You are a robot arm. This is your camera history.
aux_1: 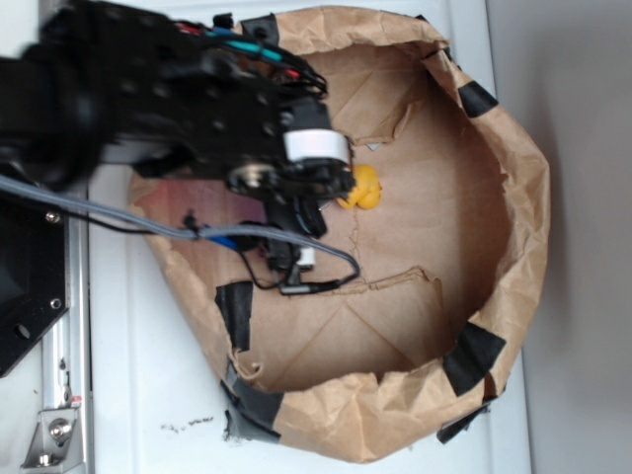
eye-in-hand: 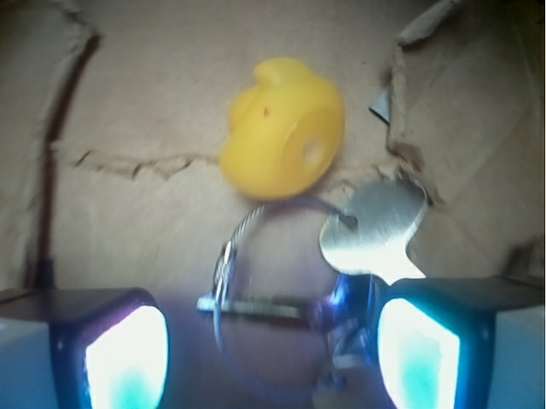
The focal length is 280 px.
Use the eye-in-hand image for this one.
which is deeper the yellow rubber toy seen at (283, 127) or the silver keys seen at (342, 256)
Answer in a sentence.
My answer is the silver keys.

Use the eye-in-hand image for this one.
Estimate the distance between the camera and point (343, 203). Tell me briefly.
82 mm.

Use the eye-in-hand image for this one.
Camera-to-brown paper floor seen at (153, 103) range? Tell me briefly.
Maybe 85 mm.

